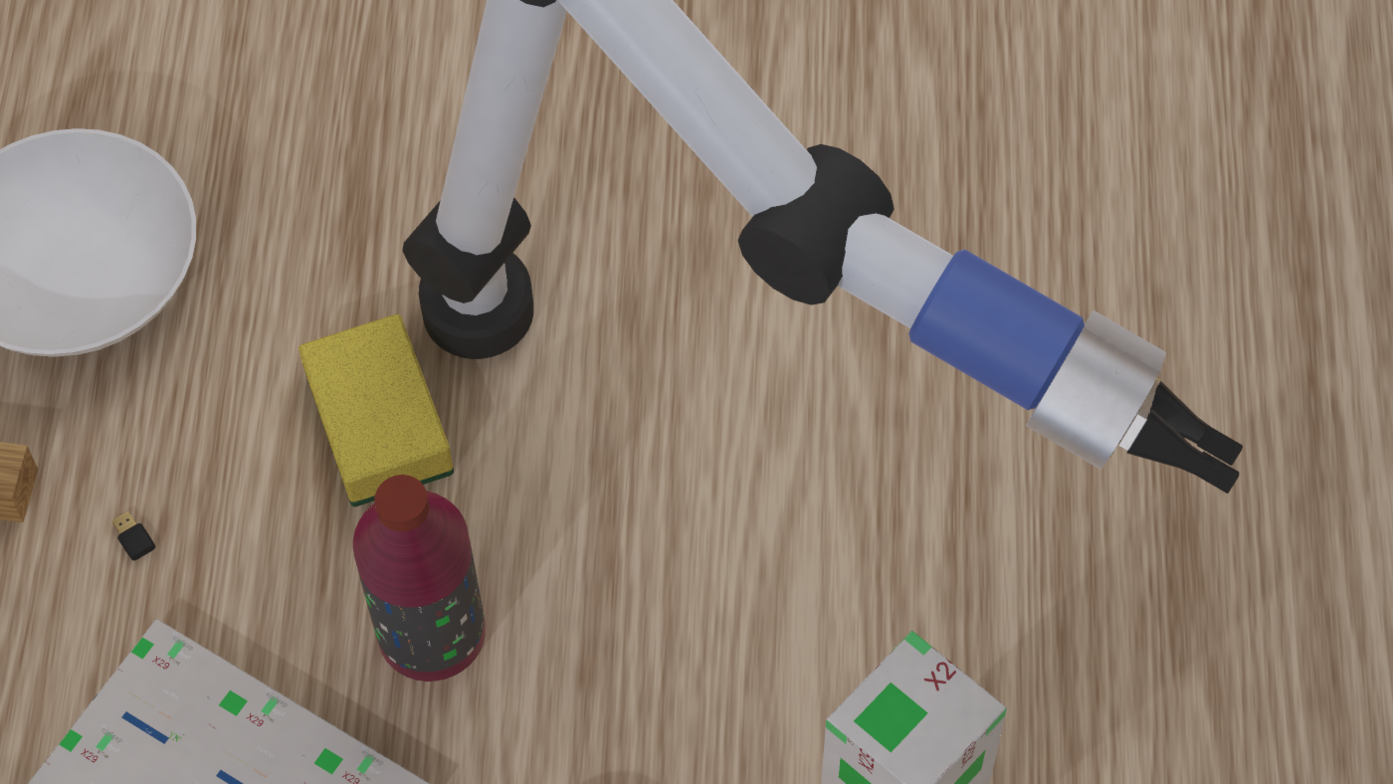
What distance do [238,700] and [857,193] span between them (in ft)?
1.787

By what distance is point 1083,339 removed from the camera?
4.596 feet

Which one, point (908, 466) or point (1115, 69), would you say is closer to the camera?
point (908, 466)

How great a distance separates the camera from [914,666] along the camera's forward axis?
153.6 cm

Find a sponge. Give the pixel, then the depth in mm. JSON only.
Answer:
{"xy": [375, 407], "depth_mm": 1804}

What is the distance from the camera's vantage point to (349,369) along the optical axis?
1.817m

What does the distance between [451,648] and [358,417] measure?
0.574ft

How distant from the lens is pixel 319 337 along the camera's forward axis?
1872 mm

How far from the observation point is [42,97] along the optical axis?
1967mm

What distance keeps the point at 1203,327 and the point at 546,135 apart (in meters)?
0.467

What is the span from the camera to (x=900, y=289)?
1436 millimetres

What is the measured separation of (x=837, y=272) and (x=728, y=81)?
11.2 centimetres

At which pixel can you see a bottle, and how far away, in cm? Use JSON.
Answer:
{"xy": [419, 581], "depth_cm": 163.5}

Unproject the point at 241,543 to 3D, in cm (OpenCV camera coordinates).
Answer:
(-29.1, 9.7, 180.0)

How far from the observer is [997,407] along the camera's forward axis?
184.2 centimetres

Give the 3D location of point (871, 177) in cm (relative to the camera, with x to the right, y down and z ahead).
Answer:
(9.0, -11.0, 144.7)

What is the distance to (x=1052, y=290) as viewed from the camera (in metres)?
1.884

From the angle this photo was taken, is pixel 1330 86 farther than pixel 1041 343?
Yes
